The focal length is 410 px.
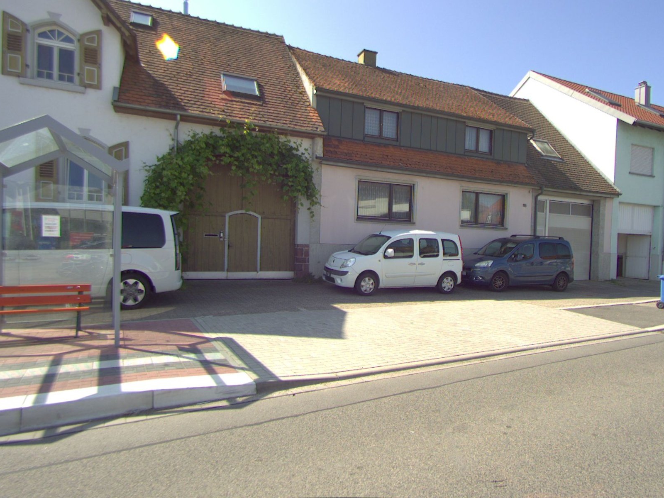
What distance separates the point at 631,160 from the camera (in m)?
19.0

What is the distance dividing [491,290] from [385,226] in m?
4.01

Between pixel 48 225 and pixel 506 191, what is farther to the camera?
pixel 506 191

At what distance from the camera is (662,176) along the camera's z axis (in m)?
19.7

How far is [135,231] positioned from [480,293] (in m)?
9.26

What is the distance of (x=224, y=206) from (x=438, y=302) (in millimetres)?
6797

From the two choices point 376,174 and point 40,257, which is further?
point 376,174

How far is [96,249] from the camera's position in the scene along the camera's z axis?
7.91 metres

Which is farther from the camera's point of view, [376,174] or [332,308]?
[376,174]

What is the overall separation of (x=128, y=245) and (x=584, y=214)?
18.6 meters

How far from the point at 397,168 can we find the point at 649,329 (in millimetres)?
8313

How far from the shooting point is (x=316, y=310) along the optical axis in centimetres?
849

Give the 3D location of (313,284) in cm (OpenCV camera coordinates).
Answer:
(-55, 100, 1186)

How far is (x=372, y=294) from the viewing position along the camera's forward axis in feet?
35.9

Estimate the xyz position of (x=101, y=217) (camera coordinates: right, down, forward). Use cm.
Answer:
(-367, -48, 667)

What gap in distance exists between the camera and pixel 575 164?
61.0 feet

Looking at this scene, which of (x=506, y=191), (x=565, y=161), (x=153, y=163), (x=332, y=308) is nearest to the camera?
(x=332, y=308)

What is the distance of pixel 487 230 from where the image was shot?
15.8 metres

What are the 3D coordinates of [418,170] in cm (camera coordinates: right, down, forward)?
(303, -264, 1418)

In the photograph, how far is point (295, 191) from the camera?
1220 centimetres

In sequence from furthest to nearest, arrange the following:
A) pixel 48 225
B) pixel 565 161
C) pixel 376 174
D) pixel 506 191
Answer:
pixel 565 161
pixel 506 191
pixel 376 174
pixel 48 225

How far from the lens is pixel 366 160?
43.7ft

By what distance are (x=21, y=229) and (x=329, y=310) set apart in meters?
5.35
